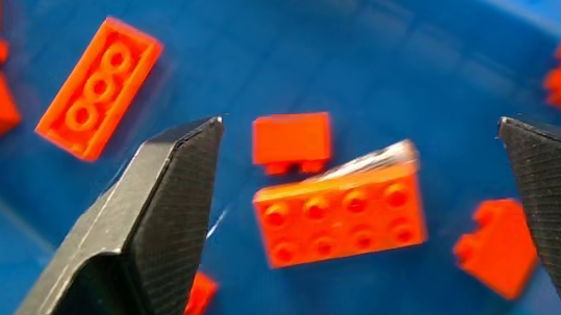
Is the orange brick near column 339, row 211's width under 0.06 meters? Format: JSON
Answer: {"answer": true}
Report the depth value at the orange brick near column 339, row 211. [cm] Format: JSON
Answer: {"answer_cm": 14.6}
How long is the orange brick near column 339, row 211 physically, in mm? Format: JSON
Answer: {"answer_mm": 58}
